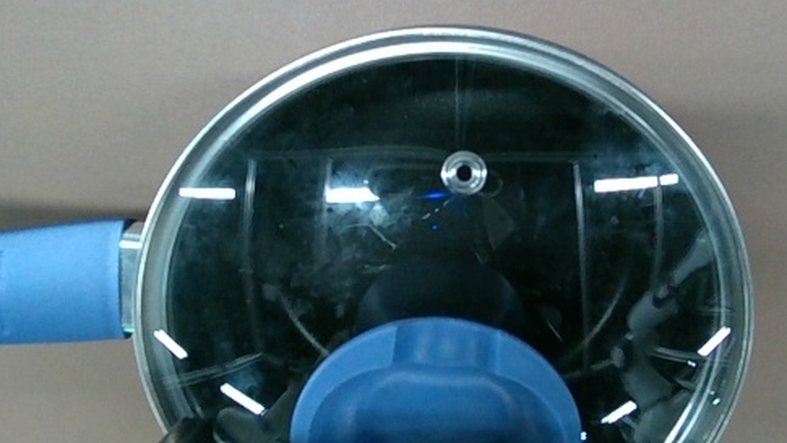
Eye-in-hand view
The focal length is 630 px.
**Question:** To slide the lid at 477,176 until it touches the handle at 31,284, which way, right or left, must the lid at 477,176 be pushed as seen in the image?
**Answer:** Left.

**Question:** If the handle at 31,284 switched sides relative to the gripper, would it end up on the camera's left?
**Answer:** No.

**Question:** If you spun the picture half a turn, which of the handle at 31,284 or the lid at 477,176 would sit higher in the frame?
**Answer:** The handle.

